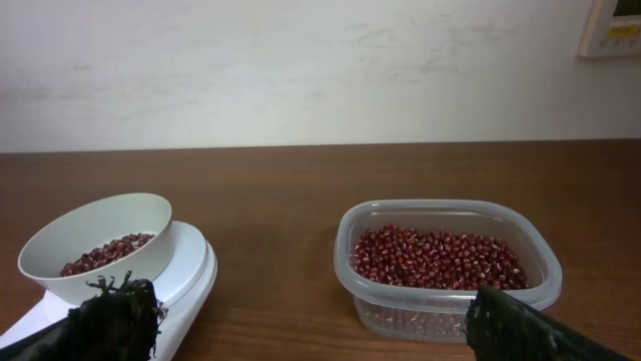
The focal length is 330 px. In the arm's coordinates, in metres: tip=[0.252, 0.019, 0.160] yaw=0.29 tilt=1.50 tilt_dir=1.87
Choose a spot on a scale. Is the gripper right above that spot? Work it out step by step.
Scale: pixel (185, 276)
Where the gripper would land: below the picture
Gap right in the picture ≈ -0.135 m
Gap up in the picture ≈ 0.152 m
Picture right, in the arm's axes = (cos(yaw), sin(yaw)) = (cos(0.29), sin(0.29)) = (0.958, 0.286)
Picture up, in the arm's axes = (-sin(yaw), cos(yaw)) = (-0.286, 0.958)
Move = gap right × picture right + gap up × picture up = -0.135 × (0.958, 0.286) + 0.152 × (-0.286, 0.958) = (-0.173, 0.107) m
Target = tip + move = (0.252, 0.019) + (-0.173, 0.107) = (0.079, 0.126) m
Length of the move = √((-0.173)² + 0.107²) = 0.203 m
Lined up (within 0.02 m)? 0.203 ≥ 0.02, so no
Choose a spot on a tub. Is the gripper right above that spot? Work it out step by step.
Tub: pixel (447, 300)
Where the gripper would land: below the picture
Gap right in the picture ≈ 0.076 m
Gap up in the picture ≈ 0.082 m
Picture right, in the arm's axes = (cos(yaw), sin(yaw)) = (cos(0.29), sin(0.29)) = (0.958, 0.286)
Picture up, in the arm's axes = (-sin(yaw), cos(yaw)) = (-0.286, 0.958)
Move = gap right × picture right + gap up × picture up = 0.076 × (0.958, 0.286) + 0.082 × (-0.286, 0.958) = (0.049, 0.100) m
Target = tip + move = (0.252, 0.019) + (0.049, 0.100) = (0.301, 0.119) m
Length of the move = √(0.049² + 0.100²) = 0.111 m
Lined up (within 0.02 m)? 0.111 ≥ 0.02, so no
